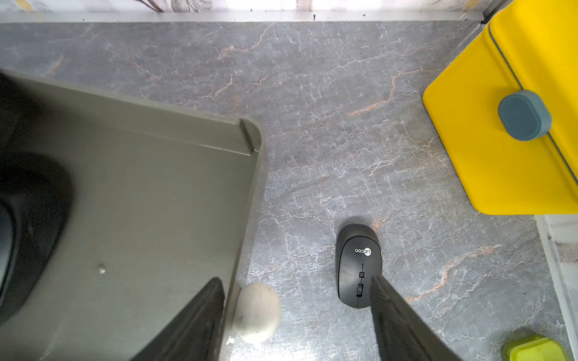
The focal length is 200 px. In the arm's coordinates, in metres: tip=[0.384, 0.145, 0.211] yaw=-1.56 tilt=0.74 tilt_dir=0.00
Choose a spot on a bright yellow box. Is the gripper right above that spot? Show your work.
Bright yellow box: pixel (516, 176)
Spot straight below the gripper: (293, 254)
Gap right in the image ≈ 0.267 m
Gap up in the image ≈ 0.088 m
Image right, in the arm's axes = (cos(yaw), sin(yaw)) = (cos(-1.56), sin(-1.56)) = (0.011, -1.000)
Image up, in the arm's axes = (-sin(yaw), cos(yaw)) = (1.000, 0.011)
Move = gap right * image right + gap up * image up = 0.267 * (0.011, -1.000) + 0.088 * (1.000, 0.011) = (0.091, -0.266) m
New position = tip + move = (0.384, 0.145) + (0.091, -0.266) = (0.475, -0.121) m
Distance to move = sqrt(0.091^2 + (-0.266)^2) = 0.281 m
Lined up (within 0.02 m)? 0.281 >= 0.02, so no
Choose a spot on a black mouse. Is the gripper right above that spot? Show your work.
Black mouse: pixel (358, 251)
Spot straight below the gripper: (293, 254)
Gap right in the image ≈ 0.082 m
Gap up in the image ≈ 0.006 m
Image right, in the arm's axes = (cos(yaw), sin(yaw)) = (cos(-1.56), sin(-1.56)) = (0.011, -1.000)
Image up, in the arm's axes = (-sin(yaw), cos(yaw)) = (1.000, 0.011)
Move = gap right * image right + gap up * image up = 0.082 * (0.011, -1.000) + 0.006 * (1.000, 0.011) = (0.007, -0.082) m
New position = tip + move = (0.384, 0.145) + (0.007, -0.082) = (0.391, 0.063) m
Distance to move = sqrt(0.007^2 + (-0.082)^2) = 0.082 m
Lined up (within 0.02 m)? 0.082 >= 0.02, so no
